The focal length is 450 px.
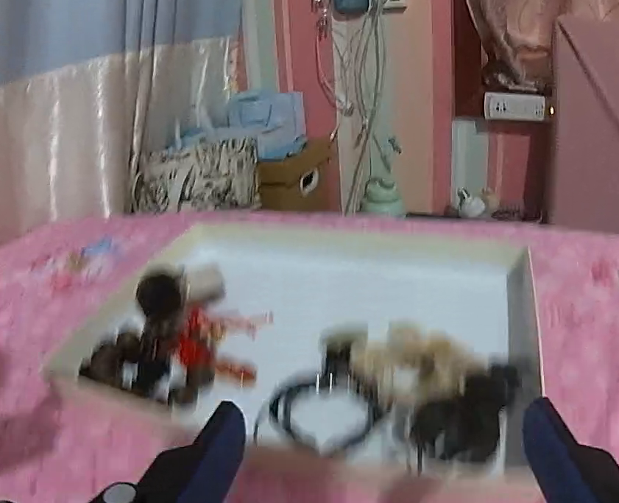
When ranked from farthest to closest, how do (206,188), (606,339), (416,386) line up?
1. (206,188)
2. (606,339)
3. (416,386)

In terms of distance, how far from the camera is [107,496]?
72 mm

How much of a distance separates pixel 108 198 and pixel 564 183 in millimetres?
909

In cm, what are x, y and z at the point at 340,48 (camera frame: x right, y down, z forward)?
(6.3, -50.7, 105.7)

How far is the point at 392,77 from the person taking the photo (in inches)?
41.05

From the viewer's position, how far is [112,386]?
284mm

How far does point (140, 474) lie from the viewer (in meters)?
0.235

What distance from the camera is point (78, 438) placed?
10.31 inches

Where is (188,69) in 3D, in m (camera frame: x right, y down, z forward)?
(-0.311, -0.447, 1.035)

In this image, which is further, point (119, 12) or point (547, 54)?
point (547, 54)

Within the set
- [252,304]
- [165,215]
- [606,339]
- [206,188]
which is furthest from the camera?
[206,188]

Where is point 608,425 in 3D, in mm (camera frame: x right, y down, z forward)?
(172, 101, 209)

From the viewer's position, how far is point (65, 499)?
0.216m

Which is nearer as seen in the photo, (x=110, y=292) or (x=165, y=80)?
(x=110, y=292)

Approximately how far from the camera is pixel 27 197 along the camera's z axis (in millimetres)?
653

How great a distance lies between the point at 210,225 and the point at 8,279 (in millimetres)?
277

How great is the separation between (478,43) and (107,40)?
79.6 cm

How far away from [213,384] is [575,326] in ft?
0.881

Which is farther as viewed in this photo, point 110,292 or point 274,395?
point 110,292

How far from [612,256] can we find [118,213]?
0.738 meters

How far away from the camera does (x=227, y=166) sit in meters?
0.835

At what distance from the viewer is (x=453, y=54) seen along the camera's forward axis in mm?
967

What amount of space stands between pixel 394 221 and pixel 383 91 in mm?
686
